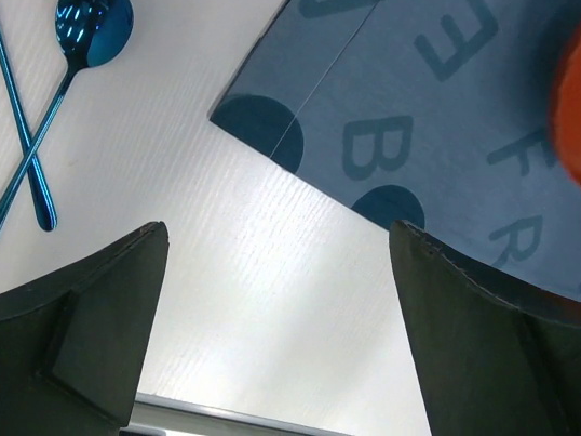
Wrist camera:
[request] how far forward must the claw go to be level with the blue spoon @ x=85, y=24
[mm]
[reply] approx. 127 millimeters
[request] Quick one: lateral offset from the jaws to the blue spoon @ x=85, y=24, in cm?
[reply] left 10.5 centimeters
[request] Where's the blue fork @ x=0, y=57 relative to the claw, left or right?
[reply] left
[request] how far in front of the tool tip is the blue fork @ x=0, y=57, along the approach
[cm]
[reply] approx. 12.1 centimeters
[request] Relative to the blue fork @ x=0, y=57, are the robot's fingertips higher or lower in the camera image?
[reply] lower
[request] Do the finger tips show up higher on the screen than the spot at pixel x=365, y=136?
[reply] no
